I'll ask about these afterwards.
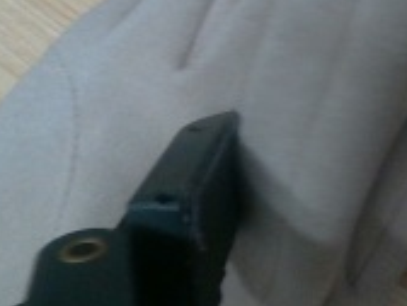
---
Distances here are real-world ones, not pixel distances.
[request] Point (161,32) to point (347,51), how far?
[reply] 2.1 in
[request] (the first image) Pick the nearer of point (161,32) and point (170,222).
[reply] point (170,222)
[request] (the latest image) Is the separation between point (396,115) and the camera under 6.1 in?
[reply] yes
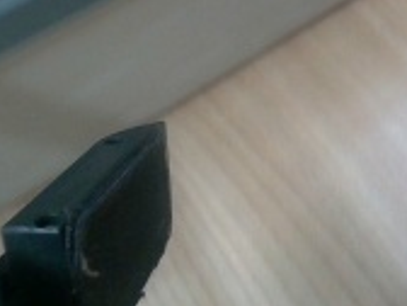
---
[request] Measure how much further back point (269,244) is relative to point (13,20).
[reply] 1.2 in
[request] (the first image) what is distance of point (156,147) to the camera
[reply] 4.6 in
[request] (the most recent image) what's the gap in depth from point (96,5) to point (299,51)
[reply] 2.4 in
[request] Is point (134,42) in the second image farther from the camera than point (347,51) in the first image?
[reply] yes
